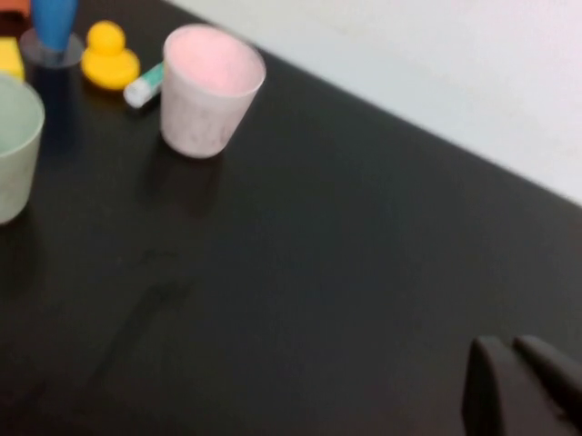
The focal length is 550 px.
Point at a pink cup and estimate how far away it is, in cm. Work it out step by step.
Pixel: (215, 74)
Opposite edges: (168, 144), (229, 35)
Size in the image = √((229 - 168)² + (144 - 35)²) = 125 px
Physical size ≈ 10.8 cm
Distance from the camera = focal length · physical size / size in the image = 550 · 10.8 / 125 = 47.5 cm
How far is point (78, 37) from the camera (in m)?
0.523
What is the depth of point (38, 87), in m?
0.469
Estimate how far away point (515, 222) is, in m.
0.601
